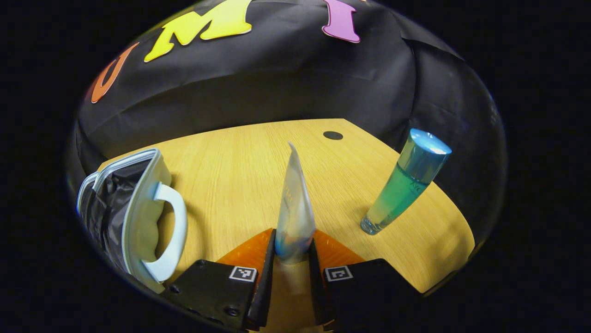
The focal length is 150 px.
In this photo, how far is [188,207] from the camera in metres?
0.165

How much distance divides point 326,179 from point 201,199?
7.62 inches

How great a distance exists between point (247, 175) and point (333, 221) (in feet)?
0.489

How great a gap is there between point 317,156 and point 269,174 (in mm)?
101

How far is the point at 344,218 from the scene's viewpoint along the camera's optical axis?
0.165 m

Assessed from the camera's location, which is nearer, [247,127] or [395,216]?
[395,216]

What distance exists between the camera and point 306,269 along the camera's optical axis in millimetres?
112

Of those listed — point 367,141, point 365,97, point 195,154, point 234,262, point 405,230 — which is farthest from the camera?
point 365,97

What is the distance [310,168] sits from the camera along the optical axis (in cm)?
24.2

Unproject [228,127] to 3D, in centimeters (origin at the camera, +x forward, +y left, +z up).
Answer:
(38.7, 19.5, 13.6)

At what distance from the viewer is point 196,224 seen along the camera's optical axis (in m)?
0.147

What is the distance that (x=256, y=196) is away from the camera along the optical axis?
191 mm

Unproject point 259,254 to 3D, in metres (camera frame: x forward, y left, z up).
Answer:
(0.090, 0.026, -0.073)

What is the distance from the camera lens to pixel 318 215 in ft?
0.554

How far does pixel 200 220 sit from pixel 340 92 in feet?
1.682

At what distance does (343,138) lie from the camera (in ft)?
1.122

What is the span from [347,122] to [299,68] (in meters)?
0.248

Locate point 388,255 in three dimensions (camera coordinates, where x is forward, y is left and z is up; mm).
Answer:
(116, -110, -117)

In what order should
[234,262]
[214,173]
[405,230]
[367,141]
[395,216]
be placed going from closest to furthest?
[234,262]
[395,216]
[405,230]
[214,173]
[367,141]

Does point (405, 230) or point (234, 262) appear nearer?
point (234, 262)

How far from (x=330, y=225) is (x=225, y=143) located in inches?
11.39

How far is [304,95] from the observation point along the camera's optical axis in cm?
38.4

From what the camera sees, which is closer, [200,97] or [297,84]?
[200,97]
